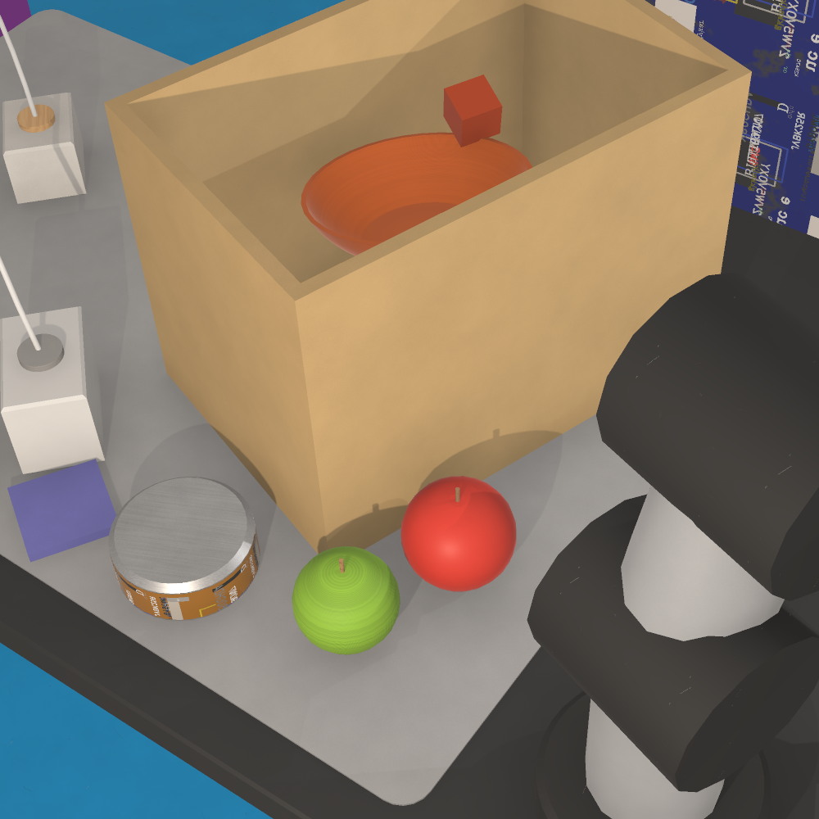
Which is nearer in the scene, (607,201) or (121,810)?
(607,201)

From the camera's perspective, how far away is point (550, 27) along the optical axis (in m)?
0.969

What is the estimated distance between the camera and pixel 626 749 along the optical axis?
0.692 meters

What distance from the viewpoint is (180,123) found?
2.867ft

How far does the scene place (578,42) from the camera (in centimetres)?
95.1

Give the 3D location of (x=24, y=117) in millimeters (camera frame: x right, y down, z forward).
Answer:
(-282, -214, 1112)

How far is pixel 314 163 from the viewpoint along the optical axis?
958 millimetres

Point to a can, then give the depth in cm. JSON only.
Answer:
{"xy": [184, 548], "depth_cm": 86.6}

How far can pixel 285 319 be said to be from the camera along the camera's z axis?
756 millimetres

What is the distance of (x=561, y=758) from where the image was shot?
2.524 ft

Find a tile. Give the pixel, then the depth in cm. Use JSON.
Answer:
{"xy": [62, 509], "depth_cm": 92.4}

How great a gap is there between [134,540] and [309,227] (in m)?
0.246

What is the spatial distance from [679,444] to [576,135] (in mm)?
471

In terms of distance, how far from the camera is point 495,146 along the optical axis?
0.931 meters

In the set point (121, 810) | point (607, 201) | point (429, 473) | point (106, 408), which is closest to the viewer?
point (607, 201)

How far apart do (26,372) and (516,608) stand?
33.1 cm

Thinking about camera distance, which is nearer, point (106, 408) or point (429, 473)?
point (429, 473)

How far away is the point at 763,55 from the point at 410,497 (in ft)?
1.765

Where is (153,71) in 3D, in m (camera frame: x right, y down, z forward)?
(-0.209, -0.276, 1.236)
